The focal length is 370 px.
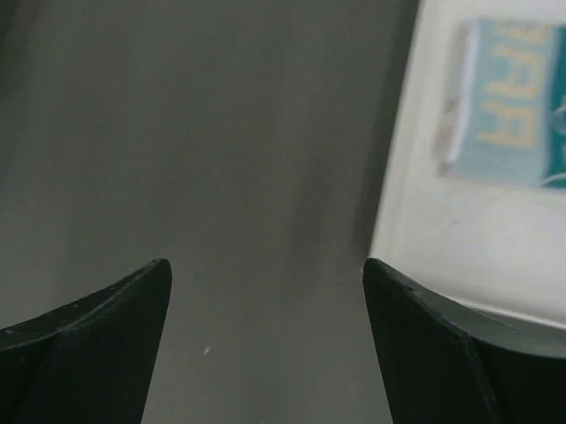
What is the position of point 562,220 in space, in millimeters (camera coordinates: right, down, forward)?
(221, 7, 292)

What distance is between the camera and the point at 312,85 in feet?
1.154

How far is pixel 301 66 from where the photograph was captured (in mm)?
356

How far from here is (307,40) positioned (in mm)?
358

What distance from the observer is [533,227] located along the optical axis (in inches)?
11.60

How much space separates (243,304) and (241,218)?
7.9 centimetres

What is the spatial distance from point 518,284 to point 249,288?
0.219 meters

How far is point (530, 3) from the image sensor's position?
11.95 inches

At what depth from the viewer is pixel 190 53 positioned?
37.2 centimetres

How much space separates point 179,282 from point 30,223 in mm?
171

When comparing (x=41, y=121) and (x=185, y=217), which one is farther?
(x=41, y=121)

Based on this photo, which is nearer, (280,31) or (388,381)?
(388,381)

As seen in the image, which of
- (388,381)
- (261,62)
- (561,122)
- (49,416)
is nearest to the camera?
(49,416)

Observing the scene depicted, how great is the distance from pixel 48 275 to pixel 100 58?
22.9 centimetres

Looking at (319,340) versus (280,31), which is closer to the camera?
(319,340)

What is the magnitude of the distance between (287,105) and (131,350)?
289 millimetres

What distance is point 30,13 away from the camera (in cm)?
40.2

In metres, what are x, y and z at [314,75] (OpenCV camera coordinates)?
(0.030, -0.129, 0.353)

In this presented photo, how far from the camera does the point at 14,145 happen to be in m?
0.381

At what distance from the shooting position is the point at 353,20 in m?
0.356

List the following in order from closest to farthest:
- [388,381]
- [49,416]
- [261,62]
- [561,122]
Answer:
[49,416], [388,381], [561,122], [261,62]

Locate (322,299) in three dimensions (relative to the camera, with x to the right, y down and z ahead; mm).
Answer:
(34, 76, 323)

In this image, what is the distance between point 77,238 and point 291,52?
0.911ft
